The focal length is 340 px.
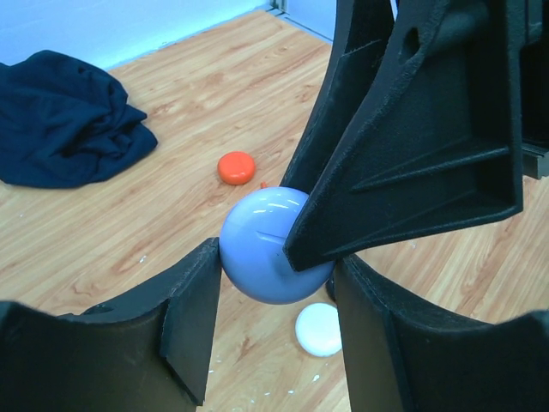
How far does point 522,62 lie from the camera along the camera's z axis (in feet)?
0.334

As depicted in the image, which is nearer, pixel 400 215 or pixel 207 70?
pixel 400 215

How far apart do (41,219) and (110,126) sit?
141 mm

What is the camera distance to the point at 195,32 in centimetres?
68.9

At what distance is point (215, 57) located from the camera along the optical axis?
615 millimetres

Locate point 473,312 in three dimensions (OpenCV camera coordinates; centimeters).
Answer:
(20.4, 10.9, 35.0)

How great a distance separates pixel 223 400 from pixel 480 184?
0.903 ft

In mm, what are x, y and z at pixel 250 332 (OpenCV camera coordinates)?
(-28, 121, 327)

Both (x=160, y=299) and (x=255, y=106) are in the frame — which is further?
(x=255, y=106)

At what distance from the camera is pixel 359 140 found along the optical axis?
0.105m

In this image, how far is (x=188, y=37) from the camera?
2.184ft

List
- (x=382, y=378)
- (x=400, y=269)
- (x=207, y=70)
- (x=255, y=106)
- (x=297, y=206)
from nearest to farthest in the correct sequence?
(x=382, y=378), (x=297, y=206), (x=400, y=269), (x=255, y=106), (x=207, y=70)

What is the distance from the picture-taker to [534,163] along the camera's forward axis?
0.108 m

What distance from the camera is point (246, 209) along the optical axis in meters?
0.130

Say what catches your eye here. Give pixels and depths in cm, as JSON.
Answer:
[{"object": "orange case", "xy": [236, 167], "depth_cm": 42.8}, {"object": "pale blue round case", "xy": [262, 233], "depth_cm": 12.8}]

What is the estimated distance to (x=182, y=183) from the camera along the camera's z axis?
43.3 centimetres

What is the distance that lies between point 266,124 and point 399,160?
418 mm

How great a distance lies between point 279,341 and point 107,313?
278 mm
